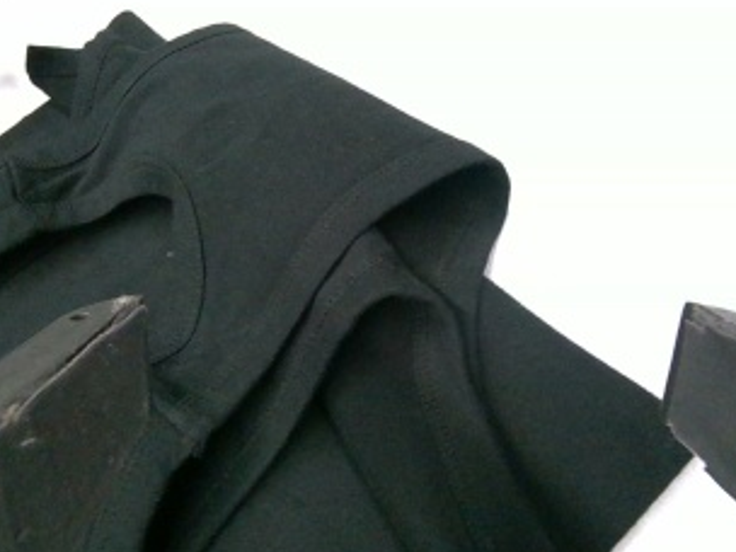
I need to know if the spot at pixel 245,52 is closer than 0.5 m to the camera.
yes
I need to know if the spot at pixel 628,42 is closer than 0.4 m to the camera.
yes
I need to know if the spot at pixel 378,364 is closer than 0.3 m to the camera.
yes
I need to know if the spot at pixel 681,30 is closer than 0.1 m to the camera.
no
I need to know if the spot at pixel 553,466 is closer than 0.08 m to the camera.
no
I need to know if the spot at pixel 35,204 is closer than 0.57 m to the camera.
yes
